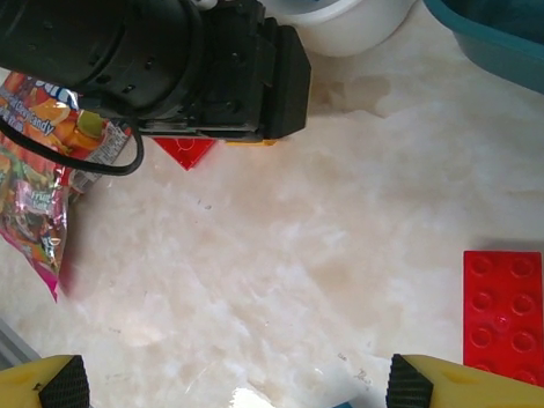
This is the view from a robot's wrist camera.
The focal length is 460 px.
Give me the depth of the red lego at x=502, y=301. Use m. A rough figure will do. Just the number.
0.21

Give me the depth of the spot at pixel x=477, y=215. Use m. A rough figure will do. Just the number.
0.24

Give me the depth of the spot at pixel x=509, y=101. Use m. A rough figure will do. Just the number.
0.25

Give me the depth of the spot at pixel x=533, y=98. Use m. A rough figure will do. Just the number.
0.24

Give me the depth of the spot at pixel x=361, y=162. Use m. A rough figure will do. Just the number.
0.28

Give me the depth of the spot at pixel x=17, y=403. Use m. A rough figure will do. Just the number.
0.07

